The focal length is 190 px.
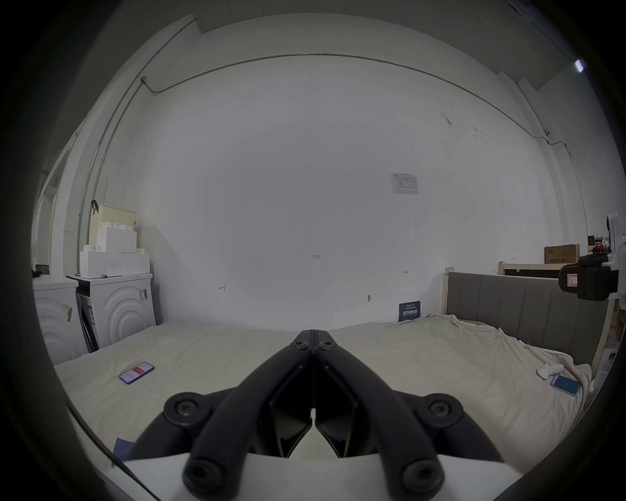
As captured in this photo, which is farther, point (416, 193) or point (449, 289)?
point (416, 193)

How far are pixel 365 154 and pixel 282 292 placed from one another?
3.699ft

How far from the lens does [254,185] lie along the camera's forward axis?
3.859ft

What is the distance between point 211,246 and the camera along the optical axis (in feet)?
3.795

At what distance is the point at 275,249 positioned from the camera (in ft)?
3.815

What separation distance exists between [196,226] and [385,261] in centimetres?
135.2

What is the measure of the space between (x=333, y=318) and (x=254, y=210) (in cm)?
88.0

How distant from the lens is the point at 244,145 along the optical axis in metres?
1.187

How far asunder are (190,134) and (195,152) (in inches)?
9.85

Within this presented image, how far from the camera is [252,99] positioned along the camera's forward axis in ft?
3.957

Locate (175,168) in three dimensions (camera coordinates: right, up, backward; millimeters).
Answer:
(-1163, 697, -1175)

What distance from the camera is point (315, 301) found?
1.151m

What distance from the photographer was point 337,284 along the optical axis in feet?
3.804

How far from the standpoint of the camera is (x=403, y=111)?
4.047 ft

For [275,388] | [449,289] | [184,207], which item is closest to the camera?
[275,388]

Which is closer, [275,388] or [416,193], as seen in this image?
[275,388]

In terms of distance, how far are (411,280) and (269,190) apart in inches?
45.34

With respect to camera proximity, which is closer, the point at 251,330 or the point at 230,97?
the point at 251,330

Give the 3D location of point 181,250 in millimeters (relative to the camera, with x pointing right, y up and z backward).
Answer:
(-986, 0, -1153)

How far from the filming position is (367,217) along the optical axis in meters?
1.182

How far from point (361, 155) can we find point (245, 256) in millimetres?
1077

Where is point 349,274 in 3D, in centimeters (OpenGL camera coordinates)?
(23.1, -14.9, -116.4)

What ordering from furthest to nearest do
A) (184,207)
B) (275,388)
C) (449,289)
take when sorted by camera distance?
(184,207) > (449,289) > (275,388)
